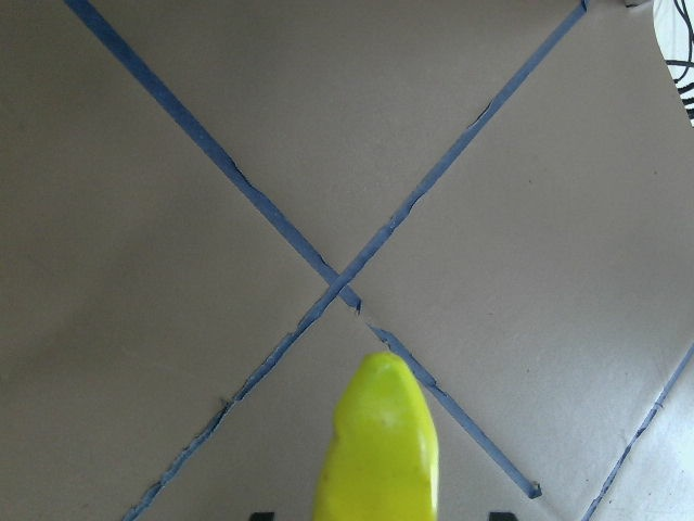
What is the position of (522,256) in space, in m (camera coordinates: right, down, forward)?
(0.152, -0.006, 0.439)

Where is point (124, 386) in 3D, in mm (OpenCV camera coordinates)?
(-133, 74, 301)

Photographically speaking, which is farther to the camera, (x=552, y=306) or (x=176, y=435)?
(x=552, y=306)

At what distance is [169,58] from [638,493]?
63.3 cm

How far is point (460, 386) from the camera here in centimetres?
42.4

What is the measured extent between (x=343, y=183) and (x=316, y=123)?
1.76 inches

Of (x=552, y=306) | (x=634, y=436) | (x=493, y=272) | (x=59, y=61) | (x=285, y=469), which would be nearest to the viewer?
(x=59, y=61)

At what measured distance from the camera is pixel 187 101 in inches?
11.77

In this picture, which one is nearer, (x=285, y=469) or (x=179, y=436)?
(x=179, y=436)

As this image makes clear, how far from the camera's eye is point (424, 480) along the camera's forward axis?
160 millimetres

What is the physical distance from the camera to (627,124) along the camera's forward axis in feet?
1.585

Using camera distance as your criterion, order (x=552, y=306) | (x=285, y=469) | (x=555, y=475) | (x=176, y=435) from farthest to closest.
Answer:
(x=555, y=475) > (x=552, y=306) > (x=285, y=469) > (x=176, y=435)

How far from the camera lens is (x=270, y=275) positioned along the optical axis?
1.100 feet

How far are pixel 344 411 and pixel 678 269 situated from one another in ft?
1.712

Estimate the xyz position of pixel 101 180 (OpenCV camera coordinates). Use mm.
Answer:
(-138, -46, 283)

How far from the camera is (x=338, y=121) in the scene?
34.5 cm

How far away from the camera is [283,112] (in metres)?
0.326

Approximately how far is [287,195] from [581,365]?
34.4 centimetres

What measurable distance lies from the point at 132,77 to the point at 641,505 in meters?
0.658

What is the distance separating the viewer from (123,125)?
0.285 meters

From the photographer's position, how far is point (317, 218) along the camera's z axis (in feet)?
1.135

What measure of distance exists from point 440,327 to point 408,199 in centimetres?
10.8

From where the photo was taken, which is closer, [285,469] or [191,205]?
[191,205]
